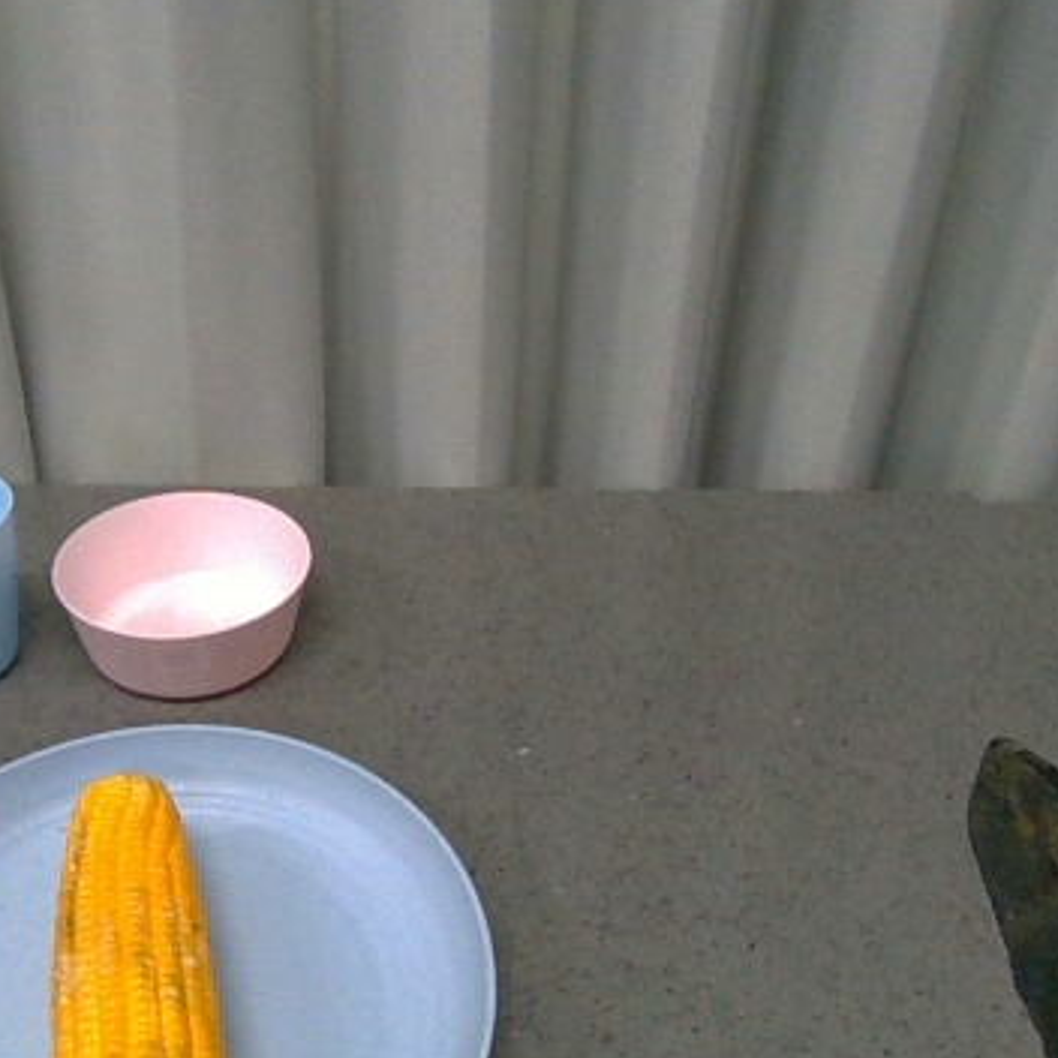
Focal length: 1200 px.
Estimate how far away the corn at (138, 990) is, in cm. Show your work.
Actual span ≈ 4.9 cm
Endpoints: (52, 990), (217, 990)
Apparent span = 217 − 52 = 165 px
Depth = focal length × actual span ÷ apparent span = 1200 × 4.9 ÷ 165 = 35.6 cm
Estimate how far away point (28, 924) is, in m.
0.42
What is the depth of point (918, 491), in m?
0.70
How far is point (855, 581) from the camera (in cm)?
62.1
